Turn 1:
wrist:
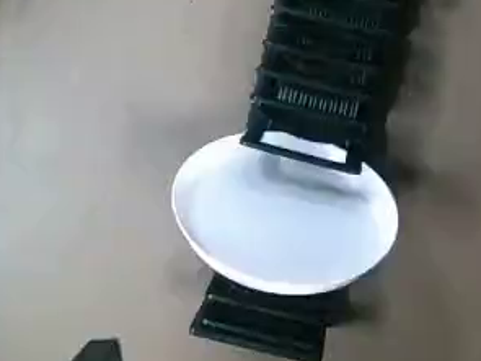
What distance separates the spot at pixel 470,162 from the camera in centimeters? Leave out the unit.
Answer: 57.4
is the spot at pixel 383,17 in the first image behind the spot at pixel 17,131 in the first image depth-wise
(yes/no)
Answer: no
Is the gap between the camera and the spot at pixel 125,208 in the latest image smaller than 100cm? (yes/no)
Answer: yes
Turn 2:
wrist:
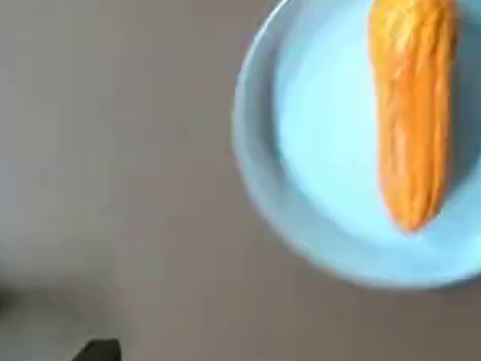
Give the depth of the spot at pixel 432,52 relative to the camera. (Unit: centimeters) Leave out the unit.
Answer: 27.9
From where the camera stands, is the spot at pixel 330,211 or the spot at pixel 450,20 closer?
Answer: spot at pixel 450,20
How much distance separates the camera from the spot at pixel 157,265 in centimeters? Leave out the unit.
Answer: 38.5
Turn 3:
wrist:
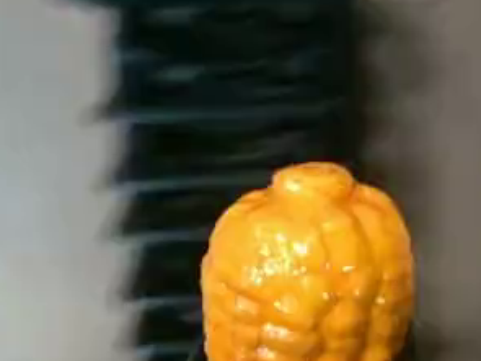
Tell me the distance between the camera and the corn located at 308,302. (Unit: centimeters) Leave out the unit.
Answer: 11.2
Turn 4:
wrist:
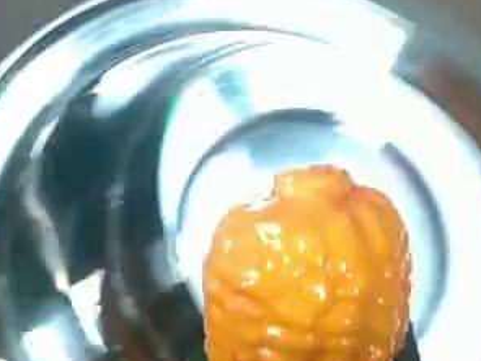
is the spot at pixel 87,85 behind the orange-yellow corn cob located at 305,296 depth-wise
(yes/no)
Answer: yes
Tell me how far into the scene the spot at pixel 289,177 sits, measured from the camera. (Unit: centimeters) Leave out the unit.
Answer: 12.6
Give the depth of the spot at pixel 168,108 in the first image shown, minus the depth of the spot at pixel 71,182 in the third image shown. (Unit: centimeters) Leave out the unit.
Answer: 26.4
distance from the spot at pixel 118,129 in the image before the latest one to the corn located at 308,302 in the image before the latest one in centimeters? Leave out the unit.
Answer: 24.8
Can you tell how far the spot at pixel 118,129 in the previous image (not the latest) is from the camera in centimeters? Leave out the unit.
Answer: 34.3
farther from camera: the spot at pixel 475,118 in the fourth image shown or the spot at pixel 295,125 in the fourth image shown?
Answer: spot at pixel 295,125 in the fourth image shown
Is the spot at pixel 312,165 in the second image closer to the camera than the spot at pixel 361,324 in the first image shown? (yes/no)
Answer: yes
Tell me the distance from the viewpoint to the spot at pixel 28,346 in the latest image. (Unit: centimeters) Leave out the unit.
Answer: 23.1
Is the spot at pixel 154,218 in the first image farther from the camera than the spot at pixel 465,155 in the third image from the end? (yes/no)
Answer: yes
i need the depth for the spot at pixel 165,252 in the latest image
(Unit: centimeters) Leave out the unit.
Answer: 26.8
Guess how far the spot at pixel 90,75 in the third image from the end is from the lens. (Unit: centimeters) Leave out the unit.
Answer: 35.0
